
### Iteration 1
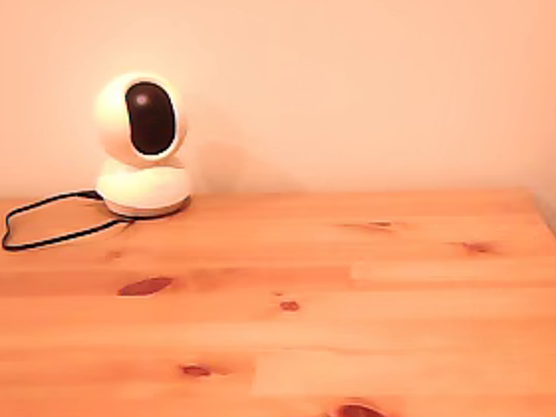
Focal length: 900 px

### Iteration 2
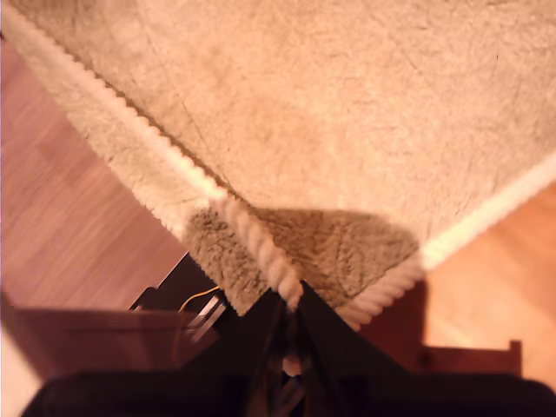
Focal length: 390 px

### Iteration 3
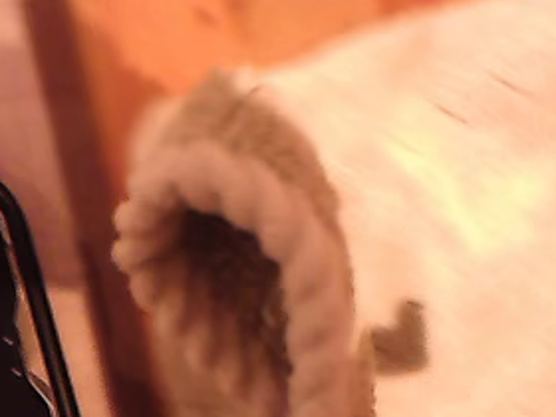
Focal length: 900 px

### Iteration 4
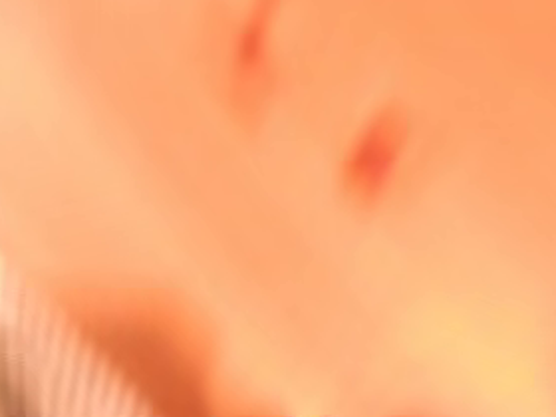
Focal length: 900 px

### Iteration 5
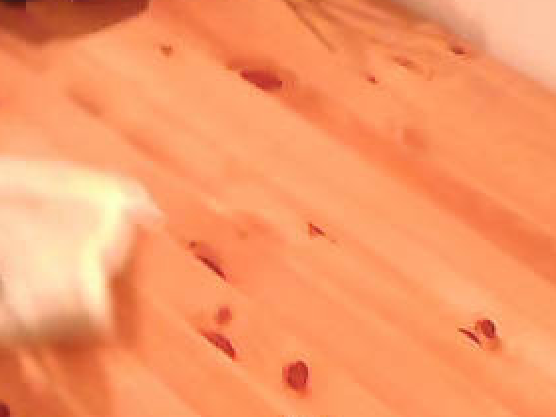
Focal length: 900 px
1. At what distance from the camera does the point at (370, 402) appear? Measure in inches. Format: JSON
{"value_in": 23.5}
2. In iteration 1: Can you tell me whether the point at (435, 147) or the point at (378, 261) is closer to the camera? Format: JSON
{"value": "point at (378, 261)"}
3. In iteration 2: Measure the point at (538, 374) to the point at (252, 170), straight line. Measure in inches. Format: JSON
{"value_in": 6.4}
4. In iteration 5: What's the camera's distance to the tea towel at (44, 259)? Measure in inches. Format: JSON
{"value_in": 24.0}
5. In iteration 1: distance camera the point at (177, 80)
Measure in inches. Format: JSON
{"value_in": 33.2}
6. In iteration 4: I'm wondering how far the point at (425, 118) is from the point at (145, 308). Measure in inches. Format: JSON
{"value_in": 5.2}
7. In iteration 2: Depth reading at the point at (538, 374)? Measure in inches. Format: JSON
{"value_in": 7.0}
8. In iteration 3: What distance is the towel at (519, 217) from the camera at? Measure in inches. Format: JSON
{"value_in": 10.7}
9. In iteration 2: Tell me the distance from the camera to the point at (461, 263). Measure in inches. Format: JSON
{"value_in": 7.7}
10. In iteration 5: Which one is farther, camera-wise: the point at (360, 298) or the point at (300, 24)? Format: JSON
{"value": "point at (300, 24)"}
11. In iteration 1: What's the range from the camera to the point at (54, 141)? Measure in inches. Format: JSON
{"value_in": 34.2}
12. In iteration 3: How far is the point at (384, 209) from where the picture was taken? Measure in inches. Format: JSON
{"value_in": 10.3}
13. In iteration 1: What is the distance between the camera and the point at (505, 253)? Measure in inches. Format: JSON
{"value_in": 26.0}
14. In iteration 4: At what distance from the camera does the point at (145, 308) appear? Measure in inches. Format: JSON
{"value_in": 12.7}
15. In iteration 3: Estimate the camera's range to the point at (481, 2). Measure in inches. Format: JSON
{"value_in": 11.0}
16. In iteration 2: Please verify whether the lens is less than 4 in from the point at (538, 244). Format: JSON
{"value": false}
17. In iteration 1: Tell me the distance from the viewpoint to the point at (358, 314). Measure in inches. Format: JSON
{"value_in": 22.2}
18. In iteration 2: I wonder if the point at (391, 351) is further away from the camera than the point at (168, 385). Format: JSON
{"value": true}
